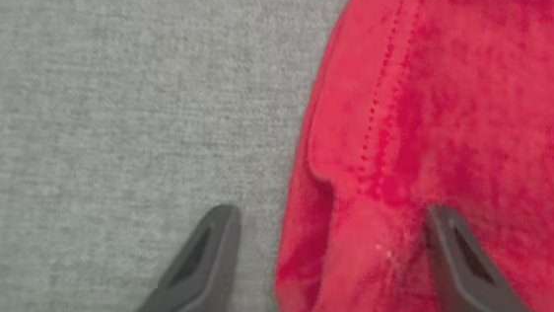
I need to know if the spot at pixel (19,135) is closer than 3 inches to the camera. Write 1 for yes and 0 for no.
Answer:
0
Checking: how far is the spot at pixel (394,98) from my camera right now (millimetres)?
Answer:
110 millimetres
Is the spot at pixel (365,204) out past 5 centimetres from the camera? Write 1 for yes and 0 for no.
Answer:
1
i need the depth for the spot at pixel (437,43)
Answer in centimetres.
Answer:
11.6 centimetres
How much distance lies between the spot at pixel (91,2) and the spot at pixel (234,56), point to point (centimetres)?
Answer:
3.9 centimetres
